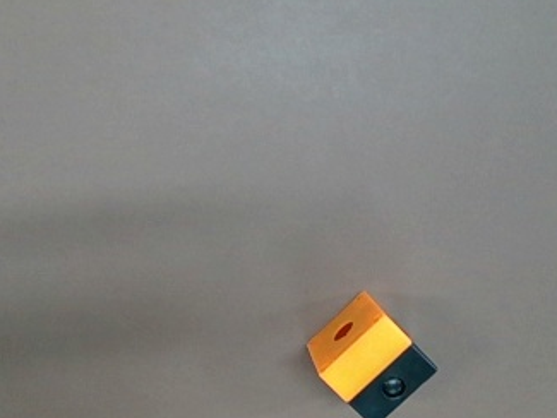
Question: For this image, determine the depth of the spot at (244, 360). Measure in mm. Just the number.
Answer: 594

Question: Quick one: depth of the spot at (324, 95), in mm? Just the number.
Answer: 566

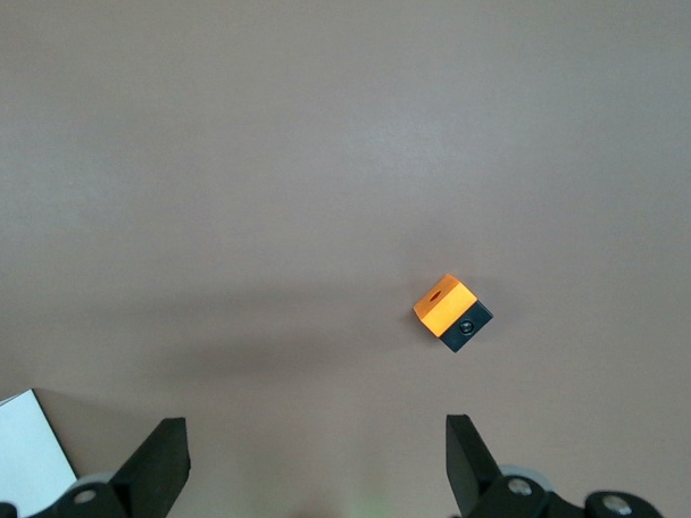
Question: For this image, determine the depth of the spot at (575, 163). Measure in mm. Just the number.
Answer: 615

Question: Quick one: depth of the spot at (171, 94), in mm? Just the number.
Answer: 606

